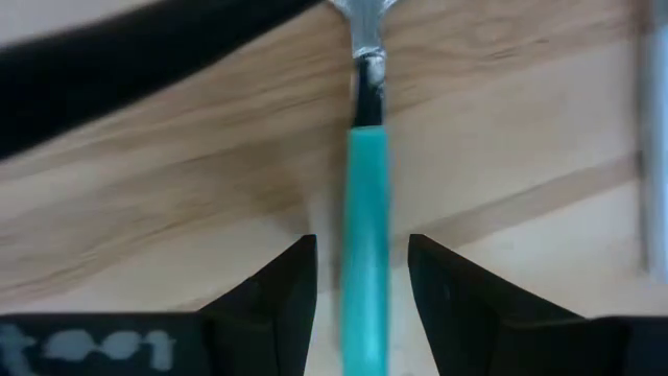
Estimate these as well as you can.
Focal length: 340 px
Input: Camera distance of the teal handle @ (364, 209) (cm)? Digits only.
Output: 11.3
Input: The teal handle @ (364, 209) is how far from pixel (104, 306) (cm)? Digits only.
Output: 10.6
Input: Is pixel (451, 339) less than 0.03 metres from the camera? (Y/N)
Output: N.
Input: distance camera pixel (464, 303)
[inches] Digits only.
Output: 2.7
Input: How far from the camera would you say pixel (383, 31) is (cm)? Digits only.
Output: 10.2
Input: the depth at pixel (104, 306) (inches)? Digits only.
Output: 5.0
